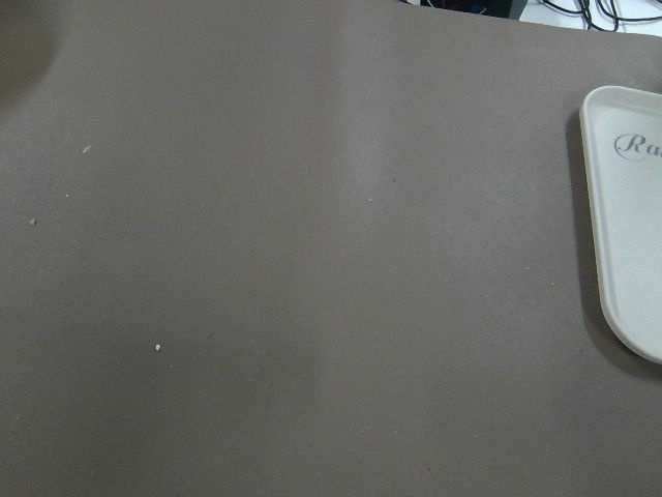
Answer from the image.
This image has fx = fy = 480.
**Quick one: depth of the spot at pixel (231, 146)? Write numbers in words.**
thirteen inches

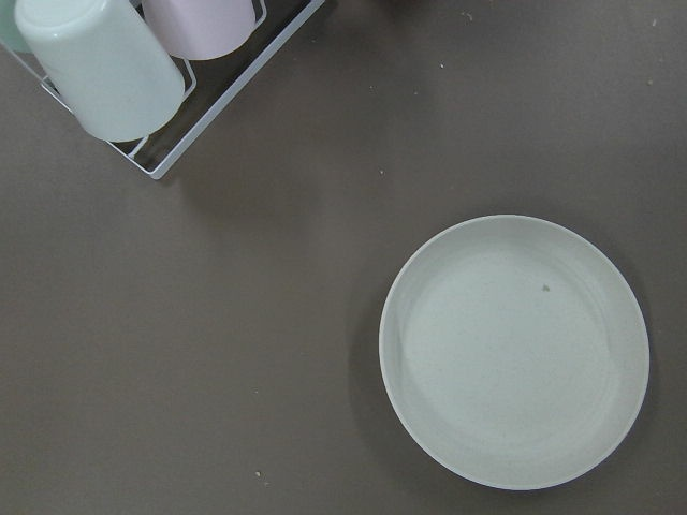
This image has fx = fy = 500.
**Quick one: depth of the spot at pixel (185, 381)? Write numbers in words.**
fifteen inches

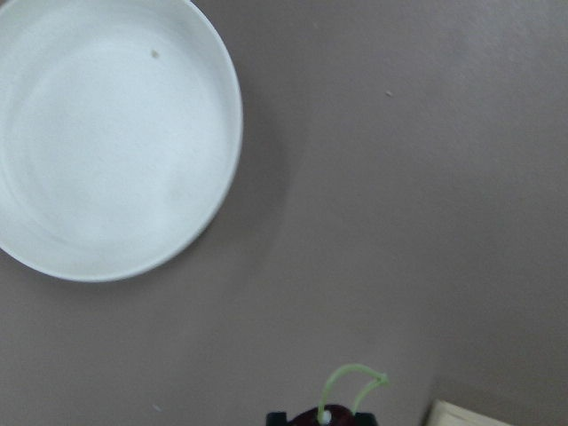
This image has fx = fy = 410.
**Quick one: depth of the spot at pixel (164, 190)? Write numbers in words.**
eleven inches

